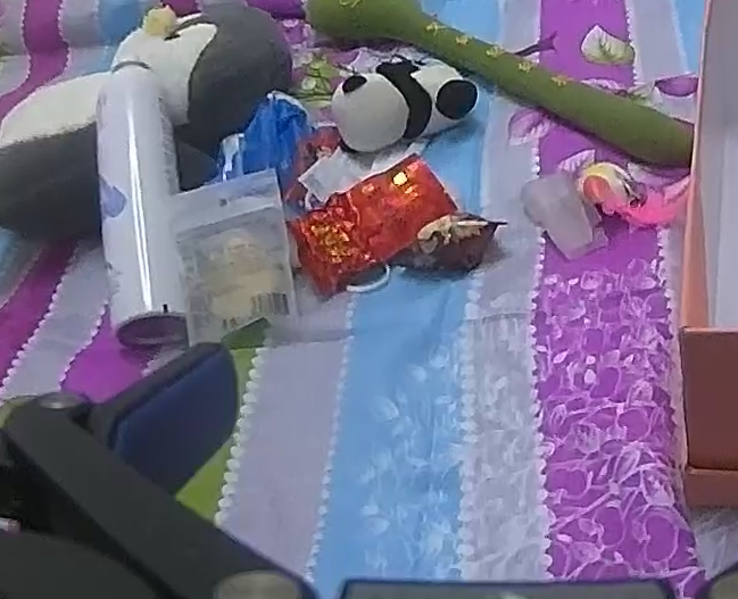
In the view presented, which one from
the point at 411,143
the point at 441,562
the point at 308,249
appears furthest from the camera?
the point at 411,143

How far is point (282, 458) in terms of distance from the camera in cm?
46.1

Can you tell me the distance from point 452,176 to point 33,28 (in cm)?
64.9

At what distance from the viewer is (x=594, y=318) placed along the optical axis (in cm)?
45.6

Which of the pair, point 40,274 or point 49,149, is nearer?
point 49,149

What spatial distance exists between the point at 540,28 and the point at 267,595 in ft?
2.229

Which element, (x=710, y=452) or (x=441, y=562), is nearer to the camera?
(x=710, y=452)

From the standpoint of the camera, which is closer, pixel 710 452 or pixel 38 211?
pixel 710 452

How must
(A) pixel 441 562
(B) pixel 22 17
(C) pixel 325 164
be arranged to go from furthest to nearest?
(B) pixel 22 17, (C) pixel 325 164, (A) pixel 441 562

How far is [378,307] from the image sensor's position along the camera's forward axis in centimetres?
52.1

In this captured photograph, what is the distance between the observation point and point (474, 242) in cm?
51.8

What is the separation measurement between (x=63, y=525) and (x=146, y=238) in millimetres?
483

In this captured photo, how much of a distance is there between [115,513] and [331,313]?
1.483ft

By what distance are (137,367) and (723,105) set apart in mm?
425

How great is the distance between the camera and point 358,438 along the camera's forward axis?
457 mm

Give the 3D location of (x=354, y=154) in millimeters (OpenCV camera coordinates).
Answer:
(-12, -110, 635)

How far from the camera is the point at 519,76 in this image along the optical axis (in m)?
0.617

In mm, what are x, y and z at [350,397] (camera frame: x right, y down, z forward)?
(-11, 55, 478)

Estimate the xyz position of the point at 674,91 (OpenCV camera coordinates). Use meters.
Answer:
(0.221, -0.149, 0.572)

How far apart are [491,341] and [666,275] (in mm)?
106

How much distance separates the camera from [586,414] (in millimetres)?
411

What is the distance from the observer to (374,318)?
1.692 feet

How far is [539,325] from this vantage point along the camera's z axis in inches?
18.47
